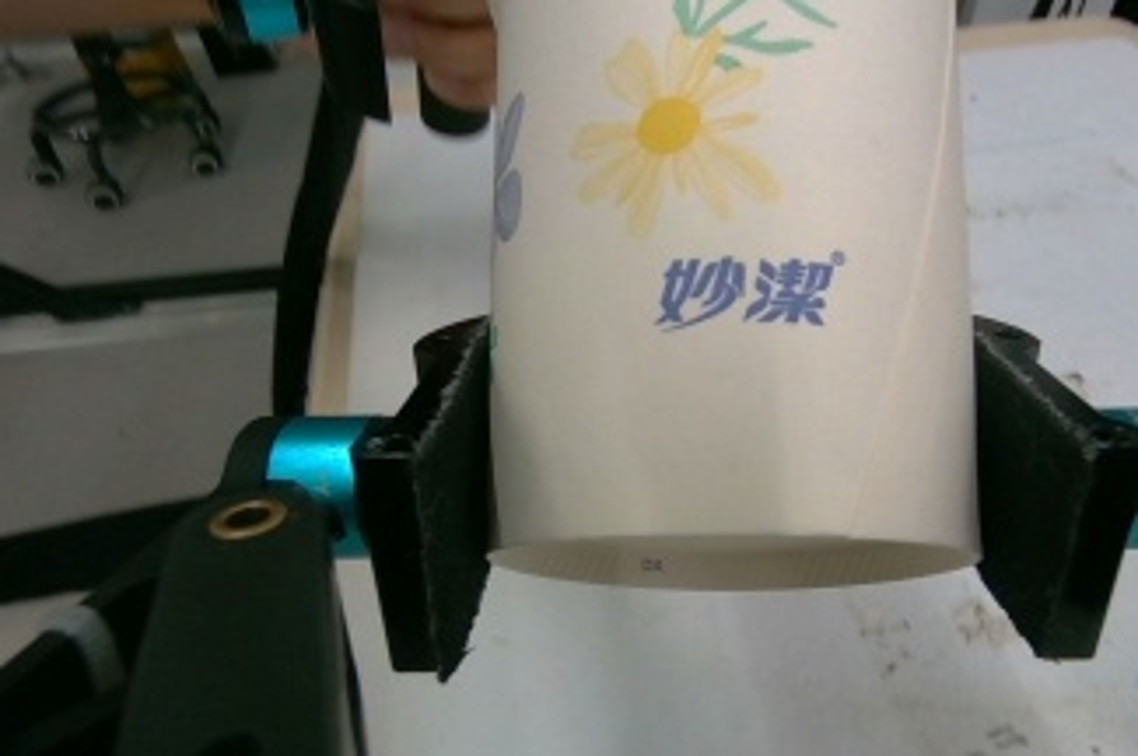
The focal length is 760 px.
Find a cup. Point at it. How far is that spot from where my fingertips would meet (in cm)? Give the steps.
Where the fingertips would meet: pixel (718, 456), depth: about 11.2 cm
Cup: pixel (730, 292), depth: about 7.6 cm
Forward = object depth - fingertip depth = 7.6 - 11.2 = -3.6 cm
Right of the fingertips: about -0.2 cm
Down from the fingertips: about -1.8 cm
Total distance = sqrt(forward^2 + right^2 + down^2) = sqrt((-3.6)^2 + (-0.2)^2 + (-1.8)^2) = 4.0 cm
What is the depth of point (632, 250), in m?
0.077
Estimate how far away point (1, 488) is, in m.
1.076
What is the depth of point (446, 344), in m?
0.094
